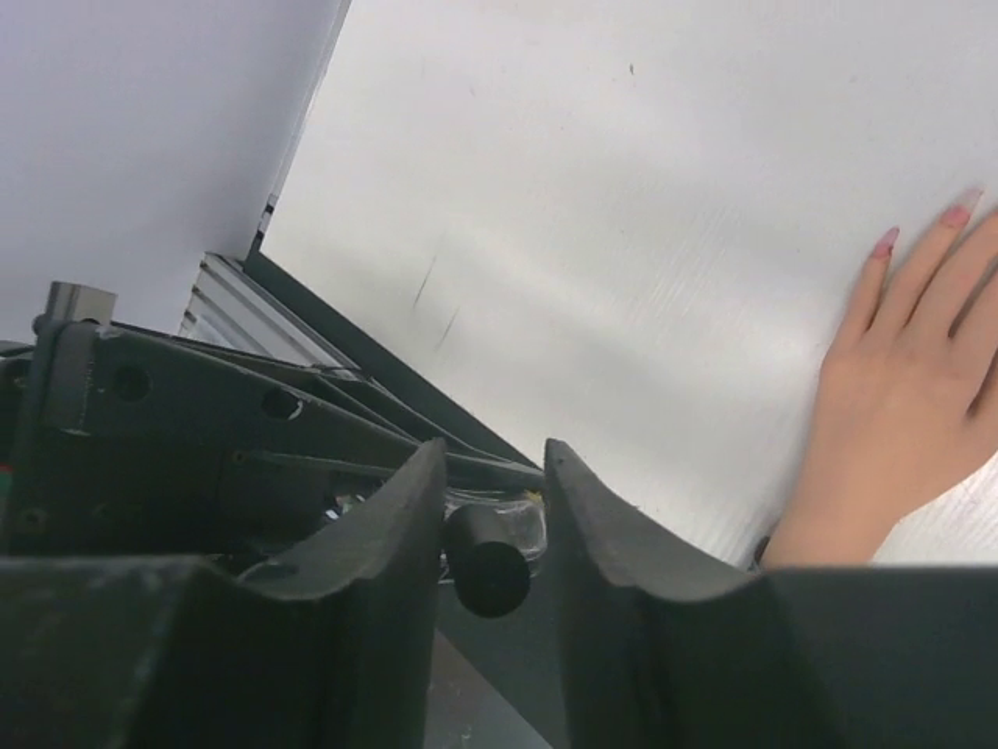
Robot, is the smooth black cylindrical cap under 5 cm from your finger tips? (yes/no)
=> yes
